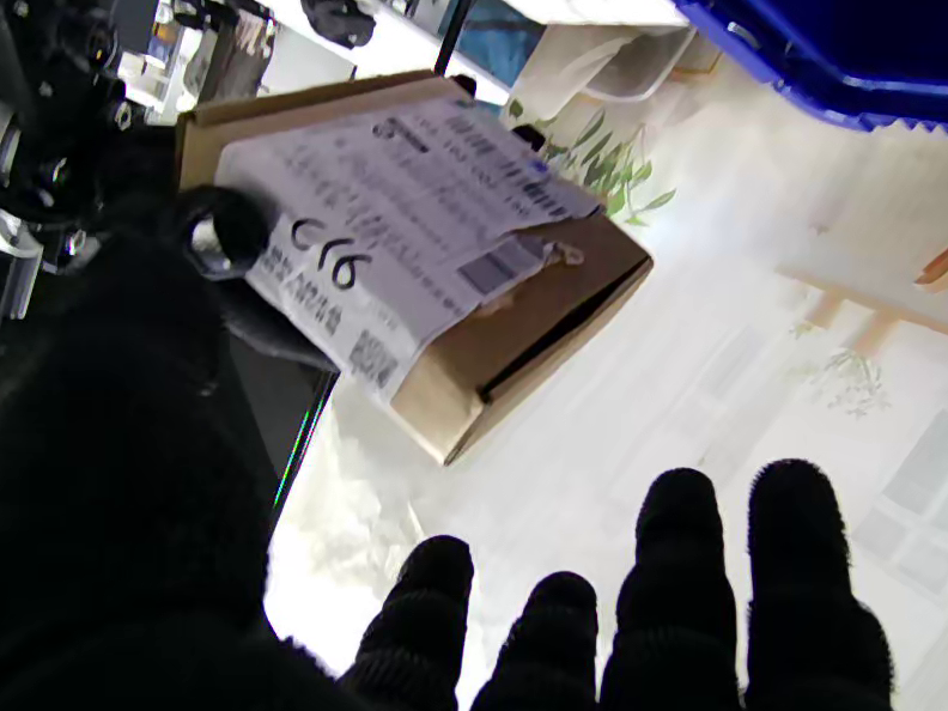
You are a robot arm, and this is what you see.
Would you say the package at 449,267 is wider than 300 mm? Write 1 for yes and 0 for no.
0

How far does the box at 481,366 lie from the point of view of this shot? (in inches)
Close to 6.3 in.

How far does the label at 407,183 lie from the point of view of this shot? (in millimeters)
About 191 mm from the camera.

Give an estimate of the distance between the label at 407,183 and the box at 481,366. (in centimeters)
Roughly 6.6 cm in a straight line.

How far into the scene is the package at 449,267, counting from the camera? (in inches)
6.9 in or so.

